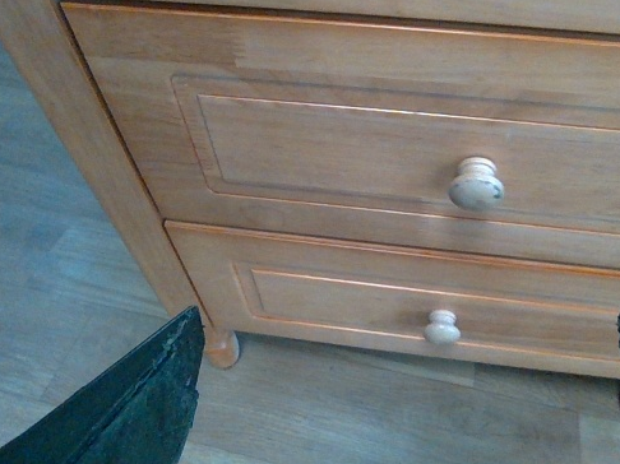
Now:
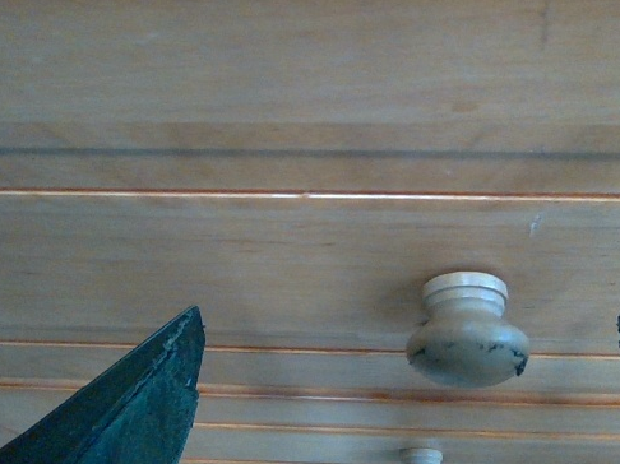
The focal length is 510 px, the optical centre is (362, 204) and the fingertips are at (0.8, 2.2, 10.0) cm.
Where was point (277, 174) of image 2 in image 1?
[405, 102]
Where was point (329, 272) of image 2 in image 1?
[417, 154]
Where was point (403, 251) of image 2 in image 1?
[452, 145]
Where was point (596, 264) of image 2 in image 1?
[536, 159]
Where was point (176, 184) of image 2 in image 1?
[364, 103]
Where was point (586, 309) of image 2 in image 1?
[533, 187]
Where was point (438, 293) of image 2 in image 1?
[465, 166]
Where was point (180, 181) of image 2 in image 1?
[366, 102]
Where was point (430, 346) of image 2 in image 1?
[460, 182]
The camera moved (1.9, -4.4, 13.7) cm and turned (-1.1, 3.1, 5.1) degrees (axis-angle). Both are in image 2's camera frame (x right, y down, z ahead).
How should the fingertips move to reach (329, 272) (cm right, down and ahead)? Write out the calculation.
Match in image 1: (417, 154)
Lens distortion: small
Without the rotation = (417, 154) rotated by (1.1, -3.1, -5.1) degrees = (384, 141)
Disparity in y = 141 - 272 = -131 px
Pixels from centre = 141 - 204 = -63 px
Depth = (focal length * move down - pixels from centre * move ahead) / disparity = (510 * (-4.4) - (-63) * 13.7) / (-131) = (-2244 - (-863.1)) / (-131) = -1380.9 / (-131) = 10.5 cm
Right of the camera = (x - centre x) * depth / focal length = (329 - 362) * 10.5 / 510 = -0.7 cm
Down from the camera = (y - centre y) * depth / focal length = (272 - 204) * 10.5 / 510 = 1.4 cm
From the fingertips = (right, down, depth) - fingertips = (-0.7, 1.4, 10.5) - (0.8, 2.2, 10.0) = (-1.5, -0.8, 0.5) cm
Is that point where the fingertips would close? maybe
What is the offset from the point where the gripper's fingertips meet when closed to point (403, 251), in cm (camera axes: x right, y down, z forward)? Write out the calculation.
Match in image 1: (452, 145)
Lens distortion: small
Without the rotation = (452, 145) rotated by (1.1, -3.1, -5.1) degrees = (418, 129)
Disparity in y = 129 - 251 = -122 px
Pixels from centre = 129 - 204 = -75 px
Depth = (focal length * move down - pixels from centre * move ahead) / disparity = (510 * (-4.4) - (-75) * 13.7) / (-122) = (-2244 - (-1027.5)) / (-122) = -1216.5 / (-122) = 10.0 cm
Right of the camera = (x - centre x) * depth / focal length = (403 - 362) * 10.0 / 510 = 0.8 cm
Down from the camera = (y - centre y) * depth / focal length = (251 - 204) * 10.0 / 510 = 0.9 cm
From the fingertips = (right, down, depth) - fingertips = (0.8, 0.9, 10.0) - (0.8, 2.2, 10.0) = (0.0, -1.3, 0.0) cm
Is that point where the fingertips would close? maybe
